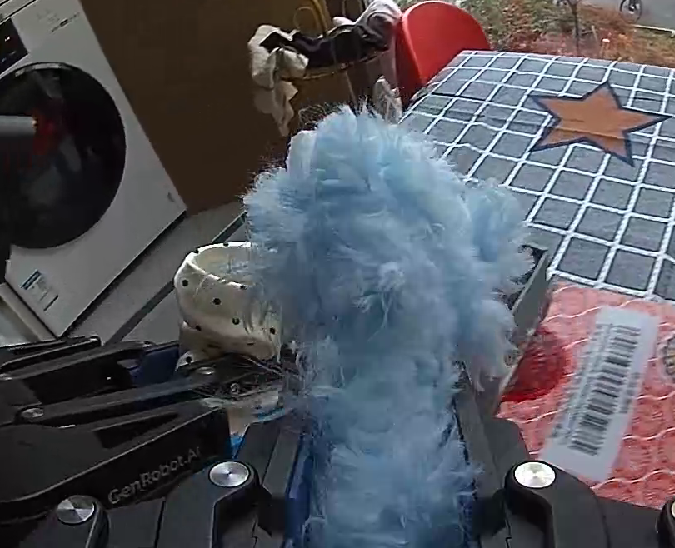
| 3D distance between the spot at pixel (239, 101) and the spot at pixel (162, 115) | 9.2 inches |
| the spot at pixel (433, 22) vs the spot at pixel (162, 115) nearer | The spot at pixel (433, 22) |
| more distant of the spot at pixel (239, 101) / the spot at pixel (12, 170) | The spot at pixel (239, 101) |
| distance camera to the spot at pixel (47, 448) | 4.1 inches |
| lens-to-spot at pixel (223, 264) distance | 7.3 inches |
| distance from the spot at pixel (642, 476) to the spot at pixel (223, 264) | 6.1 inches |
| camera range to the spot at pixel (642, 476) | 4.6 inches |
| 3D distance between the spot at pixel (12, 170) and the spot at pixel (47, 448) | 2.6 inches |
